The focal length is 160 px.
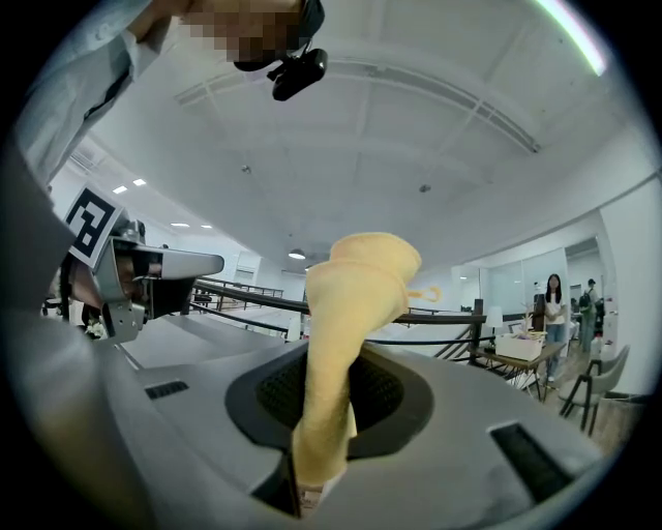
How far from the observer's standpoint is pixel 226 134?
2010 millimetres

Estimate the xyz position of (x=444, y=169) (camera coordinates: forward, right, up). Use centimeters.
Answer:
(226.8, 205.3, 170.8)

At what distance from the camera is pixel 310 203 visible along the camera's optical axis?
4135 millimetres

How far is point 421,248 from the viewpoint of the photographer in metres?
4.510

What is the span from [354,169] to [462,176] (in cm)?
215.1

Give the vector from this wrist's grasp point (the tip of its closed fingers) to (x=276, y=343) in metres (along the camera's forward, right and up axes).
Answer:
(0.787, -0.352, -0.466)

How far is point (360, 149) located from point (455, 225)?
107.97 inches

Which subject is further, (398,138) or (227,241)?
(227,241)

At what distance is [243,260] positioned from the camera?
5848 millimetres

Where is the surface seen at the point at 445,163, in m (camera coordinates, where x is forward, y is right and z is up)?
(2.134, 1.988, 1.750)

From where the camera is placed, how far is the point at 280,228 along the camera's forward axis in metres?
5.735

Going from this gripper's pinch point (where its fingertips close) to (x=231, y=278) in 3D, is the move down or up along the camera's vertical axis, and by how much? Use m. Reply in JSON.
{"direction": "down", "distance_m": 0.621}

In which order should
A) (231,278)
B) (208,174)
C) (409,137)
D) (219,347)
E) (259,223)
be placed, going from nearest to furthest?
(219,347) < (409,137) < (208,174) < (259,223) < (231,278)

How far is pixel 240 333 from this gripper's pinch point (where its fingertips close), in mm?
1083

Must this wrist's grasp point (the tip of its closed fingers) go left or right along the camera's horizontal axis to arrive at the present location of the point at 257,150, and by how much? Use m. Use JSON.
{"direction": "left", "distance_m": 1.477}

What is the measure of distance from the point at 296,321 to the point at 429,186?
2614 mm

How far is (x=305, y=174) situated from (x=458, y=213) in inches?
140.75

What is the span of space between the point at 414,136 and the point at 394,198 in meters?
1.626

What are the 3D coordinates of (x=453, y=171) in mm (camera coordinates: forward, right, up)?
(2227, 2239, 1681)

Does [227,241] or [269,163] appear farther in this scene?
[227,241]

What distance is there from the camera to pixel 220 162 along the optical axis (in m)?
2.410

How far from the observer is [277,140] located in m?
2.268

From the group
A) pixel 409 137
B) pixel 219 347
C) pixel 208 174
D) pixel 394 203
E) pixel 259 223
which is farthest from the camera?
pixel 259 223

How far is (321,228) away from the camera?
543.2 cm

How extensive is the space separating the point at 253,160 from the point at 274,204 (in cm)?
164.2

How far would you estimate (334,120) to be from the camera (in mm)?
1865
